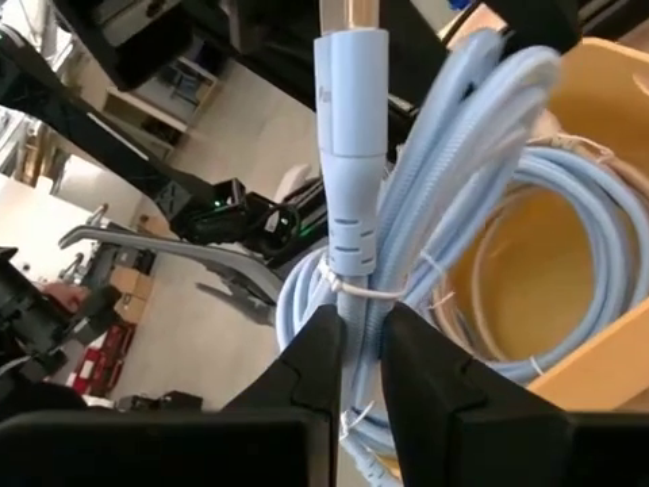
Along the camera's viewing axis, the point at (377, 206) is 0.086 m out.
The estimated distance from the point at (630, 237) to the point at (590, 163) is 0.037 m.
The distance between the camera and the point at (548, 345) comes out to 0.239 m.
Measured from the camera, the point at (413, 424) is 0.075 m away.
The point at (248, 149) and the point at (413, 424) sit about 4.085 m from each other.
